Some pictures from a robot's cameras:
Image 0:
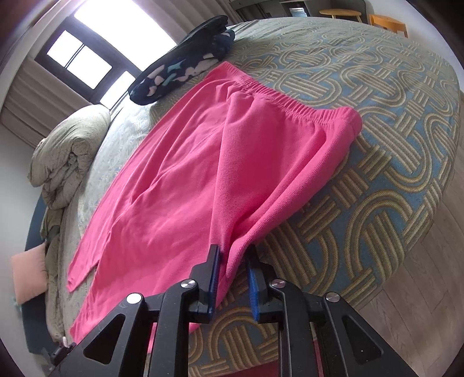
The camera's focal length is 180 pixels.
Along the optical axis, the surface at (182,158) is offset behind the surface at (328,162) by 109 mm.
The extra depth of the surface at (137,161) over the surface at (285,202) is 192 mm.
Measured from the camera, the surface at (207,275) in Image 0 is 85 mm away.
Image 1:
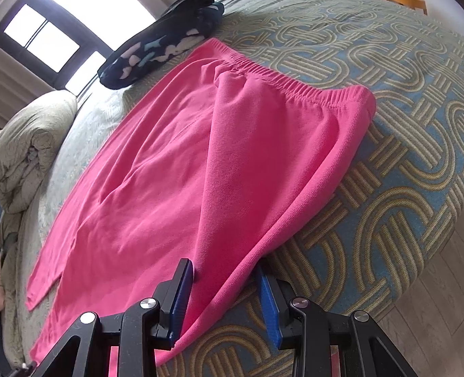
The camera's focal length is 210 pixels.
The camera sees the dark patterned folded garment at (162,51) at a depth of 332 mm.
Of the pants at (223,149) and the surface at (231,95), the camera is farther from the surface at (231,95).
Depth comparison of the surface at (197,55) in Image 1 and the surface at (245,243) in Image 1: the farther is the surface at (197,55) in Image 1.
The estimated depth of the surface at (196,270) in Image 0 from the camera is 91 mm.
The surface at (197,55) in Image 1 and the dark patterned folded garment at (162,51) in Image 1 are 132 mm apart.
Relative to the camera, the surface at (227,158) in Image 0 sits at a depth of 129 mm.
